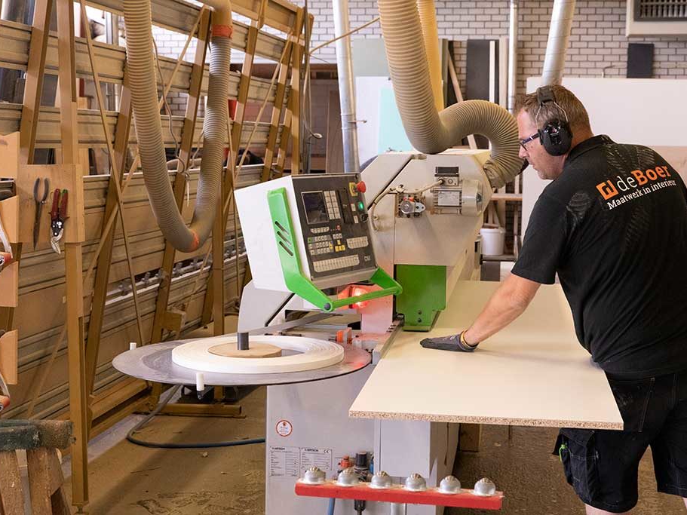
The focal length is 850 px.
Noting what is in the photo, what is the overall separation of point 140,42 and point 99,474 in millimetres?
1834

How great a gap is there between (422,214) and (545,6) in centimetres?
807

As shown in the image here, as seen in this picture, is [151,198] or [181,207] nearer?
[151,198]

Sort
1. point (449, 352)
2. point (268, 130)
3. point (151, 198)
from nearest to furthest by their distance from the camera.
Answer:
1. point (449, 352)
2. point (151, 198)
3. point (268, 130)

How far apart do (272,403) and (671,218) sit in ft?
4.23

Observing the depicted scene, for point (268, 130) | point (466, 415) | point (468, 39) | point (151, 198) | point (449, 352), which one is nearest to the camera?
point (466, 415)

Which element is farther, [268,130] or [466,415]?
[268,130]

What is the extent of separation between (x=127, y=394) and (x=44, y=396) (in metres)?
0.67

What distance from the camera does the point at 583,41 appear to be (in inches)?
389

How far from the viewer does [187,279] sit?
199 inches

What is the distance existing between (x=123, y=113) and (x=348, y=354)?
1771 mm

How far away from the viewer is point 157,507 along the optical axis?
333cm

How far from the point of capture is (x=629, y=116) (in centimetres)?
853

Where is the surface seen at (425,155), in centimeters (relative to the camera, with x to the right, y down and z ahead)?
(26, -33, 273)

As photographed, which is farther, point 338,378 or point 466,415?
point 338,378

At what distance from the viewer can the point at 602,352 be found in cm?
220

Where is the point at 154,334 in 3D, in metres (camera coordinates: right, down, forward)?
(-0.99, 0.40, 4.47)

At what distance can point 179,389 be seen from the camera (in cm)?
486

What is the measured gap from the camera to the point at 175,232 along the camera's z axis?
3.52 metres

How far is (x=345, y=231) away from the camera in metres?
2.40

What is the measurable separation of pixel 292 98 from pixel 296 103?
0.16 ft

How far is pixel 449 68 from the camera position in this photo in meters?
9.82

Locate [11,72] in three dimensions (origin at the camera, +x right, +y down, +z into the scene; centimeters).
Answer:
(-120, -67, 311)
